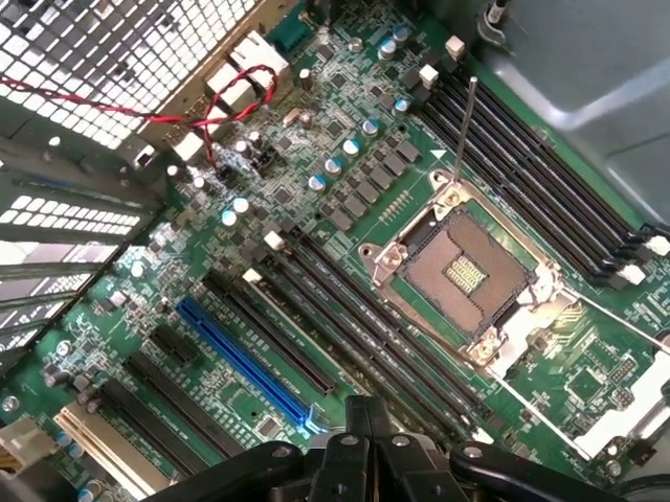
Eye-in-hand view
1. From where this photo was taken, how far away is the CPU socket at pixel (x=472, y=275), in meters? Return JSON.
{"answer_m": 0.226}
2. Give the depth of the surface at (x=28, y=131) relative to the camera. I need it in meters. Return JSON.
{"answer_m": 0.139}
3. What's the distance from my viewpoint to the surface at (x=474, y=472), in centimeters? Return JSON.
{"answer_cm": 9.5}
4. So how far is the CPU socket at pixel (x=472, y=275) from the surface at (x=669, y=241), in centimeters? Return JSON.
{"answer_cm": 10.1}
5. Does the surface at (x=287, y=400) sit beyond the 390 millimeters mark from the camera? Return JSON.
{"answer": false}
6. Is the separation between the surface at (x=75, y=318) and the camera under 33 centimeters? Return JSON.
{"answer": true}
